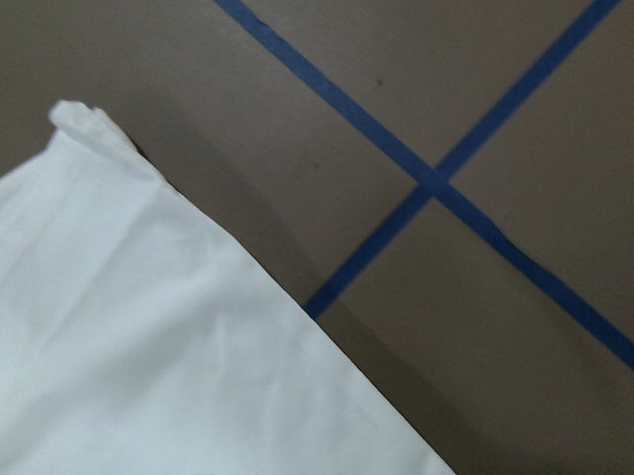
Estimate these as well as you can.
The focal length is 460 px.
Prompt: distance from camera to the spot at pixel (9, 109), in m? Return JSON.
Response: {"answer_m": 0.277}

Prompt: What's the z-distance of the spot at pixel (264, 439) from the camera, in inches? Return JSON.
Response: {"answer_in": 9.2}

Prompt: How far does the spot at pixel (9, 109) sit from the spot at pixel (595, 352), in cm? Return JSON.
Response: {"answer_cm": 35.1}

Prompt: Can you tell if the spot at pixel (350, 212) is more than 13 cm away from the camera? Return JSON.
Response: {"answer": true}

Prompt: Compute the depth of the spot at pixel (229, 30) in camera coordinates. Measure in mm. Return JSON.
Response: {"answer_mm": 256}

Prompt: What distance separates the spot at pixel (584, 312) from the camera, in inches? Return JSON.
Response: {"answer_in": 8.6}

